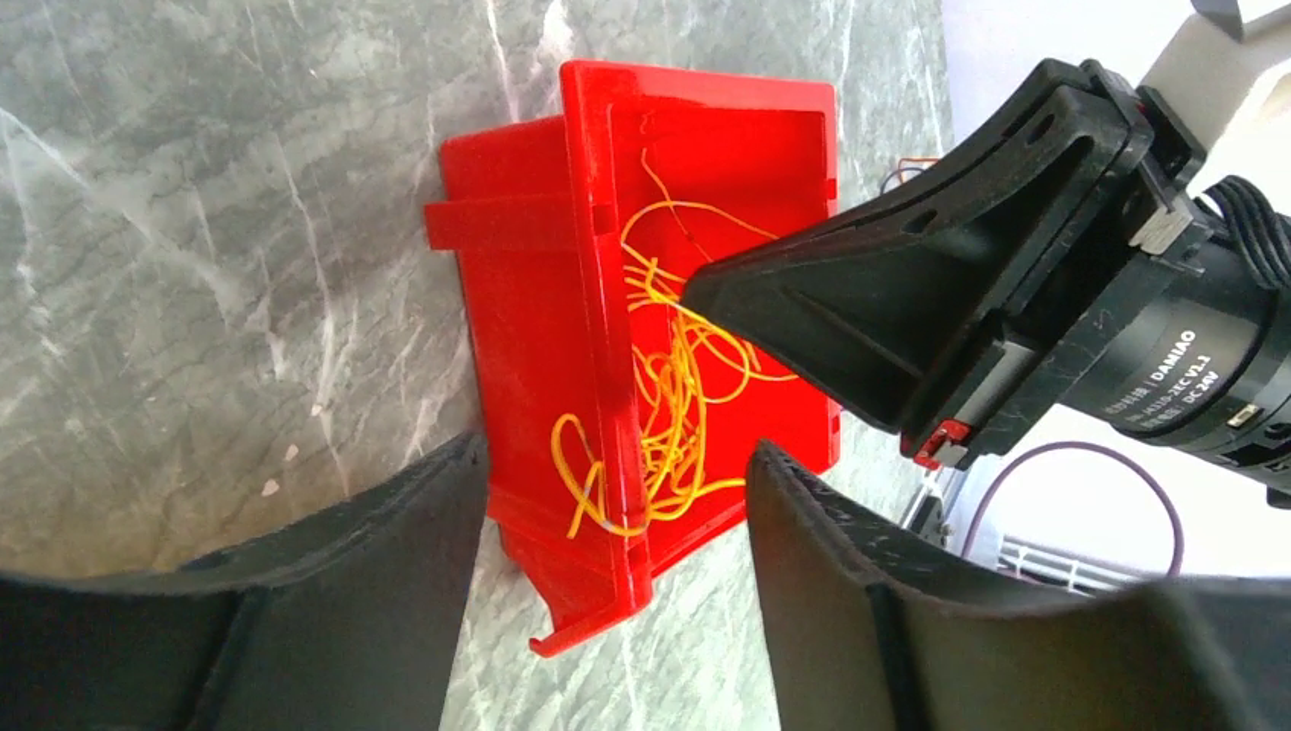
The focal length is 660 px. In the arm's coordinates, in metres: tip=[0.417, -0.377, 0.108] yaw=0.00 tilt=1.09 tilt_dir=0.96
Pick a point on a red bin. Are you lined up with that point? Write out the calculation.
Red bin: at (548, 183)
Where the gripper would land, going straight down: (415, 406)
Gap right in the picture: about 0.004 m
Gap up in the picture: about 0.063 m
Picture right, in the arm's axes = (cos(yaw), sin(yaw)) = (cos(0.00), sin(0.00)) = (1.000, 0.000)
Picture up, in the arm's axes = (-sin(yaw), cos(yaw)) = (0.000, 1.000)
Move = gap right * picture right + gap up * picture up = 0.004 * (1.000, 0.000) + 0.063 * (0.000, 1.000) = (0.004, 0.063) m
Goal = tip + move = (0.417, -0.377) + (0.004, 0.063) = (0.421, -0.314) m
Distance to move = sqrt(0.004^2 + 0.063^2) = 0.063 m
Lined up (within 0.02 m)? 0.063 >= 0.02, so no
